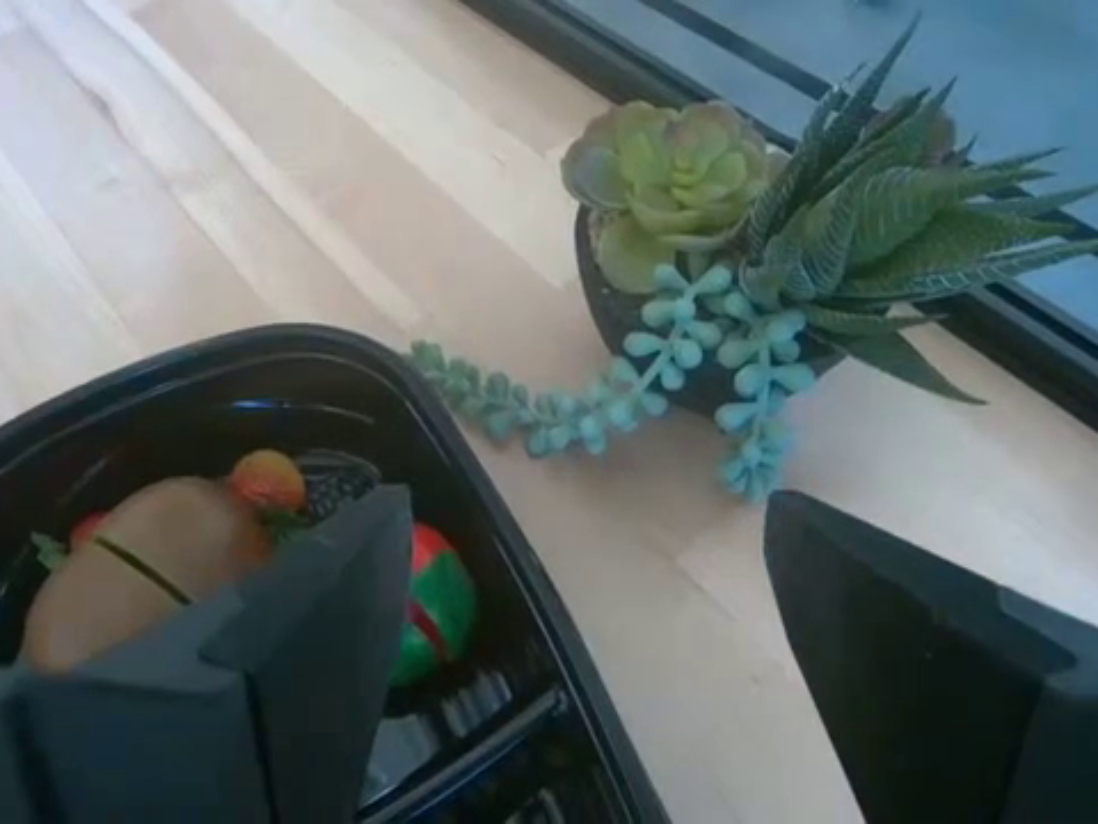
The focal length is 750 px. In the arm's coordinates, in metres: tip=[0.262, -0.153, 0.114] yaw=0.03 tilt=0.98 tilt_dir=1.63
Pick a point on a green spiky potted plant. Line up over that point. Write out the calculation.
Green spiky potted plant: pixel (760, 250)
Going straight down, the gripper lands at: (585, 685)
Gap right in the picture: about 0.051 m
Gap up in the picture: about 0.105 m
Picture right, in the arm's axes = (cos(yaw), sin(yaw)) = (cos(0.03), sin(0.03)) = (1.000, 0.030)
Picture up, in the arm's axes = (-sin(yaw), cos(yaw)) = (-0.030, 1.000)
Move = gap right * picture right + gap up * picture up = 0.051 * (1.000, 0.030) + 0.105 * (-0.030, 1.000) = (0.048, 0.107) m
New position = tip + move = (0.262, -0.153) + (0.048, 0.107) = (0.310, -0.046) m
Length of the move = sqrt(0.048^2 + 0.107^2) = 0.117 m
Lined up before the move (within 0.02 m)? 0.117 >= 0.02, so no
